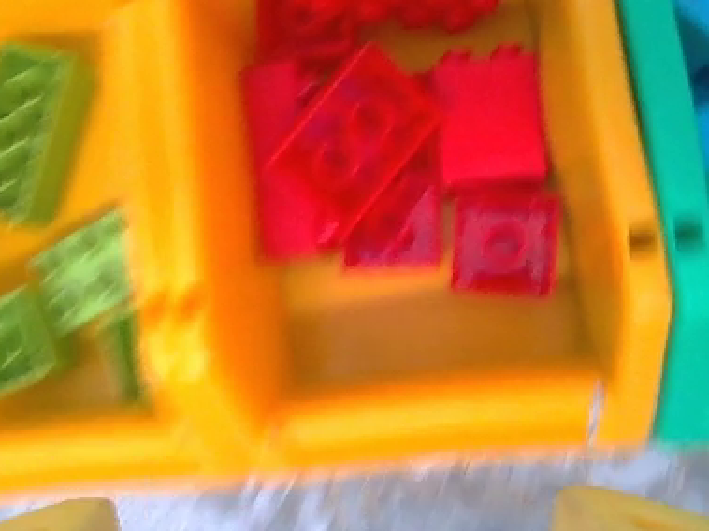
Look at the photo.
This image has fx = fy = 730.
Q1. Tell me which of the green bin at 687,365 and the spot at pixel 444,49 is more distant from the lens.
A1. The spot at pixel 444,49, it's more distant.

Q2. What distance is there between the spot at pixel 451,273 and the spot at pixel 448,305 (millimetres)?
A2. Straight line: 11 millimetres.

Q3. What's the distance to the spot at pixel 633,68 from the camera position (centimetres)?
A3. Looks like 17 centimetres.

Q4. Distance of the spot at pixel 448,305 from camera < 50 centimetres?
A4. yep

